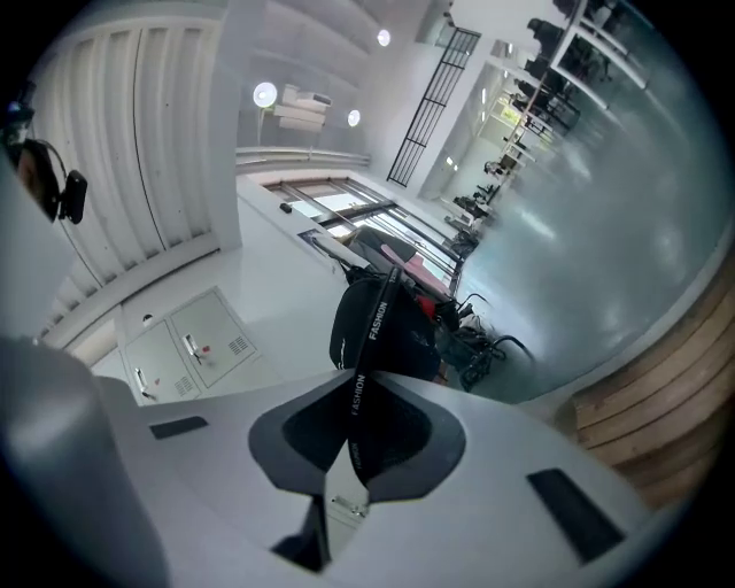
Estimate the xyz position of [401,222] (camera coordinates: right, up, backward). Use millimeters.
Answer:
(975, 1637, -4170)

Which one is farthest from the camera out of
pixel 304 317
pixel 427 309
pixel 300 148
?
pixel 300 148

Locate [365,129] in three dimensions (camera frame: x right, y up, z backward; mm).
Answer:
(113, 5804, -5067)

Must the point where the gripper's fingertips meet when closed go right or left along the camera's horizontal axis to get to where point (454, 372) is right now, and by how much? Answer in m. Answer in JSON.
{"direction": "right", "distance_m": 0.791}

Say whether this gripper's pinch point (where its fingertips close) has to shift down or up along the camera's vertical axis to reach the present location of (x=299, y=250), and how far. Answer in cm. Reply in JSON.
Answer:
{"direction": "up", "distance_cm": 45.0}

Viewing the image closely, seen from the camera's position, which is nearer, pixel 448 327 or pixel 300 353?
pixel 448 327

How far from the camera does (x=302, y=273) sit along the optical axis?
1.63m

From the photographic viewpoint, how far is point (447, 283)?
3.05 metres

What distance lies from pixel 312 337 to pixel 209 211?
144.9cm

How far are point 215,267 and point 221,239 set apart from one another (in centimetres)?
27.1

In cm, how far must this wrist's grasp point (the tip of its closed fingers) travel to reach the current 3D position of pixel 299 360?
117.8

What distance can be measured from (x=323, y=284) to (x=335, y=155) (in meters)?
4.92

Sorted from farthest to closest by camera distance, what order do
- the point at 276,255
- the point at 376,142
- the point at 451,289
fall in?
1. the point at 376,142
2. the point at 451,289
3. the point at 276,255

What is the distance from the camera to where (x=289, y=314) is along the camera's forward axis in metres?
1.31

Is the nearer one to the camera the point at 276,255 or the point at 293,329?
the point at 293,329

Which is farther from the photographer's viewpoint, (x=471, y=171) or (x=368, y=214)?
(x=471, y=171)

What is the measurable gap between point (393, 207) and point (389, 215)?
800 millimetres

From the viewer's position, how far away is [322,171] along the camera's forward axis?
4346mm

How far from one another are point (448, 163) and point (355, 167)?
142.32 inches

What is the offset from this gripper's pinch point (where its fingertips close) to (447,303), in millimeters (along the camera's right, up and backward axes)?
(529, -51, -899)

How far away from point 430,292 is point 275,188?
4090 millimetres

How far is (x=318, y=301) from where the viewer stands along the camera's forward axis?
4.887ft

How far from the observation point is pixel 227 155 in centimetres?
91.2

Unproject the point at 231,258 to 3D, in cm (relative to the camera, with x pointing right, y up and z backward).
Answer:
(-127.1, 27.1, -143.5)

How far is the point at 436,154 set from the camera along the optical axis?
448.5cm

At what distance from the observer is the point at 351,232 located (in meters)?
1.31

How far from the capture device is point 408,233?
12.616 ft
